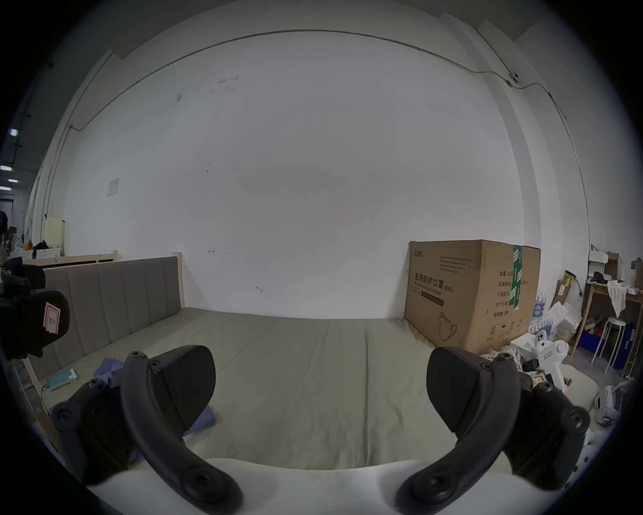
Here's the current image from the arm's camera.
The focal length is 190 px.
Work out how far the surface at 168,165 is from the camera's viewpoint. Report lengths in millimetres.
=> 1039
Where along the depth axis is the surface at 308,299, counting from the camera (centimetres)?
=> 110.9
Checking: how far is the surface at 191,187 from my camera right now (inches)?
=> 41.6
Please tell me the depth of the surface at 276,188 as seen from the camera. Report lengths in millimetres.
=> 1068
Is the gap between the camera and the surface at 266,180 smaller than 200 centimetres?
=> yes
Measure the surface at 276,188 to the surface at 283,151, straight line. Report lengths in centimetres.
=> 25.5
